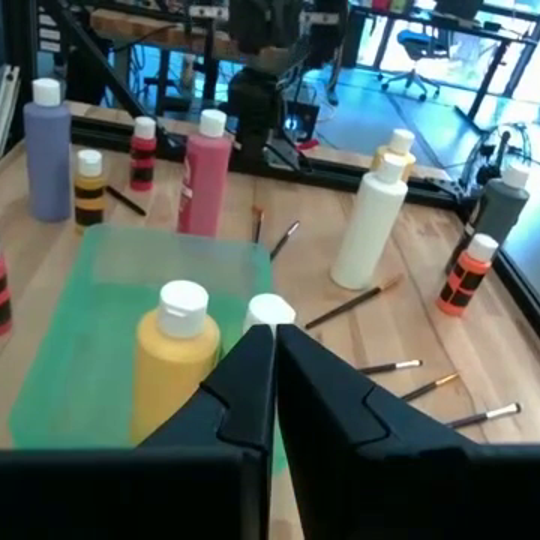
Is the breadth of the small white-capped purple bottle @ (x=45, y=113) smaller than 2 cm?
No.

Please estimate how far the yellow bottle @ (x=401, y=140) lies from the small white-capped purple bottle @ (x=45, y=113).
The yellow bottle @ (x=401, y=140) and the small white-capped purple bottle @ (x=45, y=113) sit about 41.3 cm from each other.

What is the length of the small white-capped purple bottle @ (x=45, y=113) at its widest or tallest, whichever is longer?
The object referred to as the small white-capped purple bottle @ (x=45, y=113) is roughly 16.4 cm long.

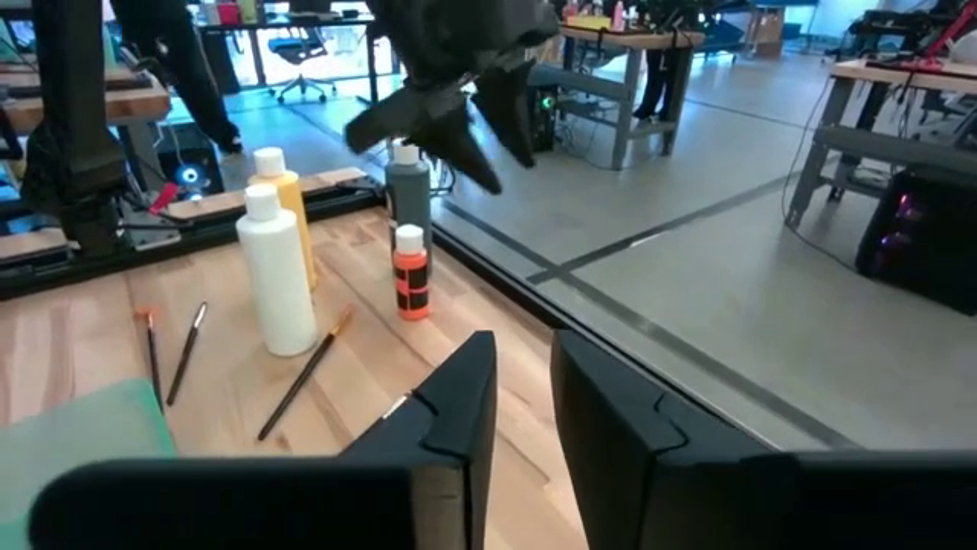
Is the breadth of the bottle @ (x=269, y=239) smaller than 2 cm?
No.

